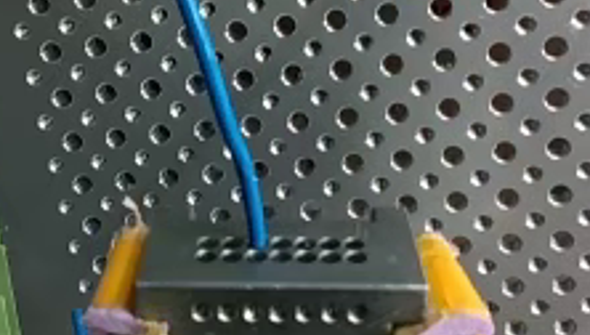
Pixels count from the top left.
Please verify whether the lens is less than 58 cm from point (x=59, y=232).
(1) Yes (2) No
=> (1)
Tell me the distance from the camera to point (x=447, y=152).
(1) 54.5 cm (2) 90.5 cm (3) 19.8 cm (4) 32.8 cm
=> (4)
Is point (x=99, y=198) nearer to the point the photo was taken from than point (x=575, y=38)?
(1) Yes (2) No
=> (2)
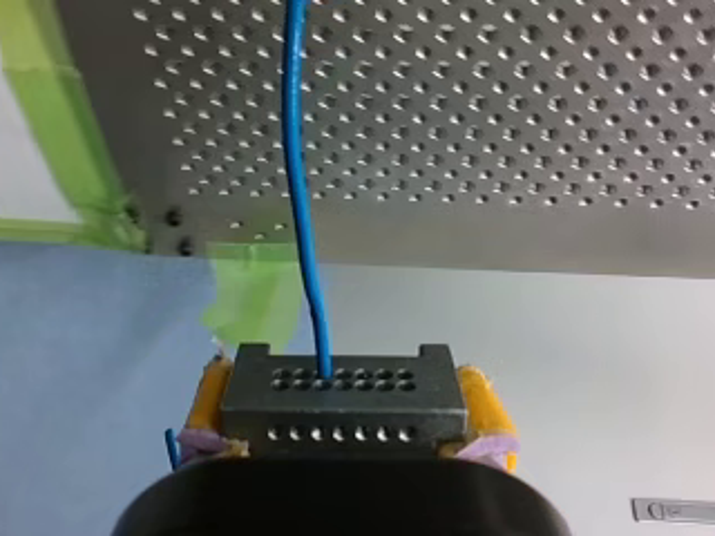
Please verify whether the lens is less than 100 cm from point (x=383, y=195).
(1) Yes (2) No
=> (1)
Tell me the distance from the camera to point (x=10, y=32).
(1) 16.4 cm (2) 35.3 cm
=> (2)
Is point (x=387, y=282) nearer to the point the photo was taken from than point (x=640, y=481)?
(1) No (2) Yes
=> (2)
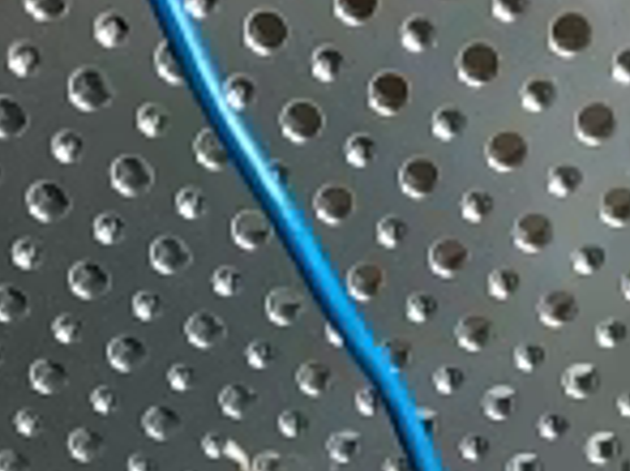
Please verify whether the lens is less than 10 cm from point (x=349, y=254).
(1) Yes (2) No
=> (2)
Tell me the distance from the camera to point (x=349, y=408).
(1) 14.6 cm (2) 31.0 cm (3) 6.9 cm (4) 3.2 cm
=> (2)
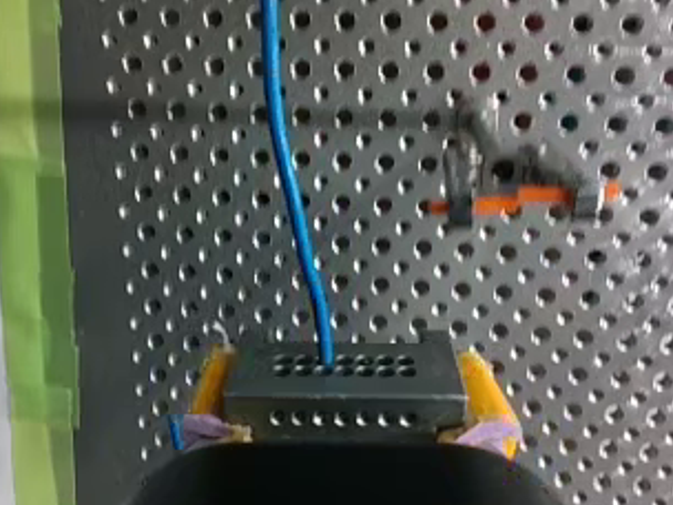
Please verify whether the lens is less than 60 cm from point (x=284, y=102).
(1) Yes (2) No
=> (1)
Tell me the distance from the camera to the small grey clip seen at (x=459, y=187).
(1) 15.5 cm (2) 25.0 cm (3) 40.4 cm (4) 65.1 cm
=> (1)
